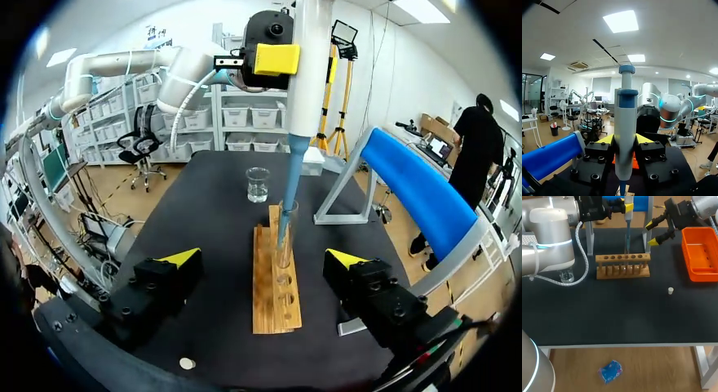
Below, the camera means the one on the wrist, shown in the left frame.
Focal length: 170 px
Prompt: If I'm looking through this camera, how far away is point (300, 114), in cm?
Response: 11.1 centimeters

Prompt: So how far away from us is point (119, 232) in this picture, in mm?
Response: 813 millimeters

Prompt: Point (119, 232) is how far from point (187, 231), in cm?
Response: 89.2 centimeters

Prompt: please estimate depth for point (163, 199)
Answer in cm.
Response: 48.4 centimeters

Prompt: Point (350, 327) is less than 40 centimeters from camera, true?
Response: yes

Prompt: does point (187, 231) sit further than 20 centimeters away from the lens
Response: yes

